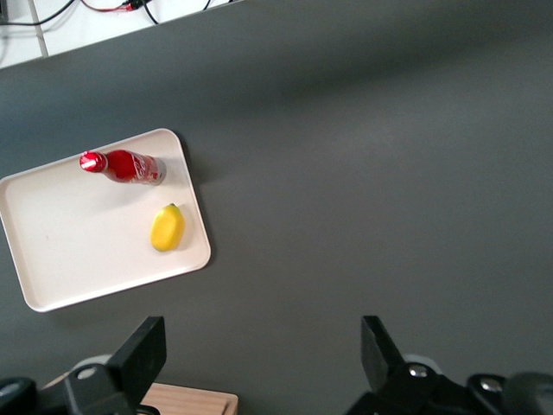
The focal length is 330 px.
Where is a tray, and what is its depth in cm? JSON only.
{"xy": [70, 243], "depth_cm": 62.8}
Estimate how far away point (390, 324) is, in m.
0.598
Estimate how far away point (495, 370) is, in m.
0.589
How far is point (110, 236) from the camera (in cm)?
62.4
